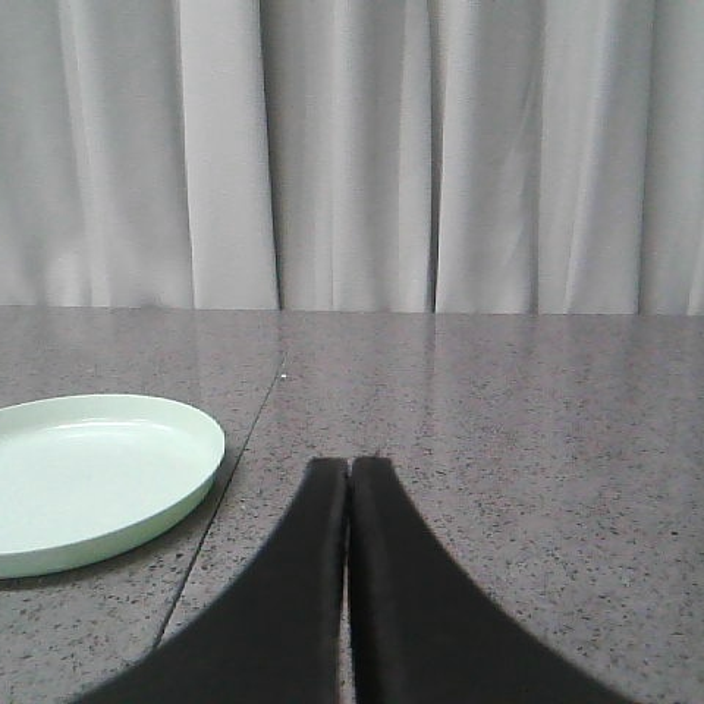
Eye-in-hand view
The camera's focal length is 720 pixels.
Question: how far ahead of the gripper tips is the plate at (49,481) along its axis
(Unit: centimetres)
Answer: 26.6 centimetres

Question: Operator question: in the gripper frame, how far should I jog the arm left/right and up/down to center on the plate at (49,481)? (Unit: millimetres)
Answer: left: 174 millimetres, down: 167 millimetres

